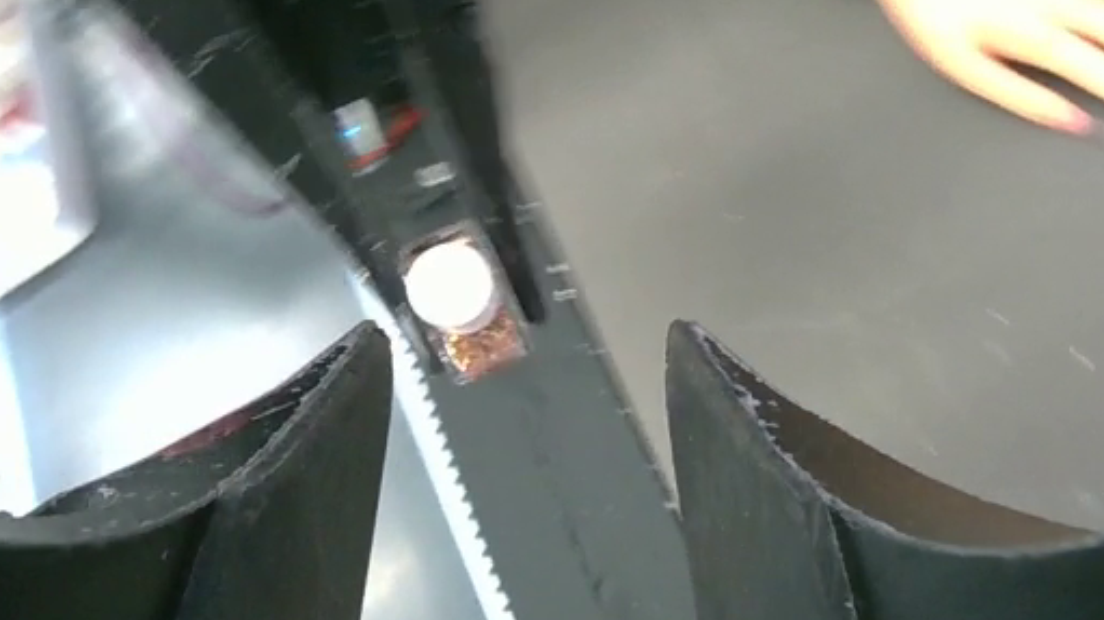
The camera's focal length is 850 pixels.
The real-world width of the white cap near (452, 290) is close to 1.6 centimetres.
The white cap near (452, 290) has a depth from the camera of 15.5 centimetres.
